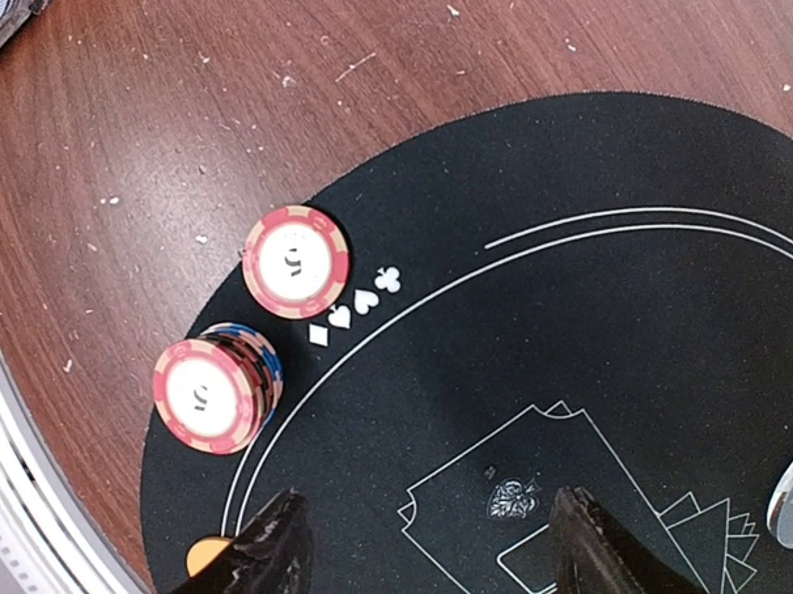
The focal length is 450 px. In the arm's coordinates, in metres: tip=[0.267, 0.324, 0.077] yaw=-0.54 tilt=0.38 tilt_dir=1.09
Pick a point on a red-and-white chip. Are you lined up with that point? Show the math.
Red-and-white chip: pixel (295, 263)
Where the gripper would land: (434, 422)
Gap right in the picture ≈ -0.048 m
Gap up in the picture ≈ 0.059 m
Picture right, in the arm's axes = (cos(yaw), sin(yaw)) = (cos(-0.54), sin(-0.54)) = (0.858, -0.514)
Picture up, in the arm's axes = (-sin(yaw), cos(yaw)) = (0.514, 0.858)
Move = gap right × picture right + gap up × picture up = -0.048 × (0.858, -0.514) + 0.059 × (0.514, 0.858) = (-0.011, 0.075) m
Goal = tip + move = (0.267, 0.324) + (-0.011, 0.075) = (0.256, 0.399) m
Length of the move = √((-0.011)² + 0.075²) = 0.076 m
Lined up (within 0.02 m)? 0.076 ≥ 0.02, so no
